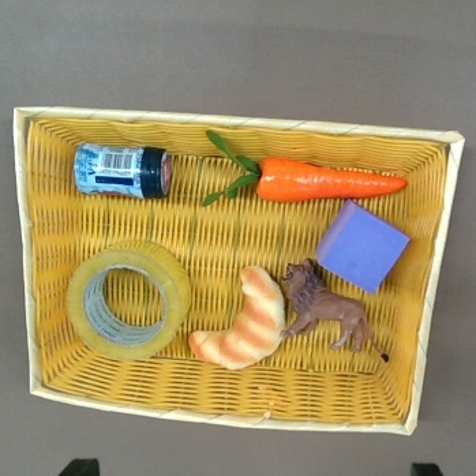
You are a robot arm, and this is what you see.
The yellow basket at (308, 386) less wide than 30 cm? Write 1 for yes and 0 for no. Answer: 0
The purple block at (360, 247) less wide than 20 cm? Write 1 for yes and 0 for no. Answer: 1
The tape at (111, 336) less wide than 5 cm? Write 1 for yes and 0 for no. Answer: 0
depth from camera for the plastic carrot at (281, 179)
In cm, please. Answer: 49 cm
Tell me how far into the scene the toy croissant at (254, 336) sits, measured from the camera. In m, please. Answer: 0.53 m
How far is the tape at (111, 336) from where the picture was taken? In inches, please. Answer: 21 in
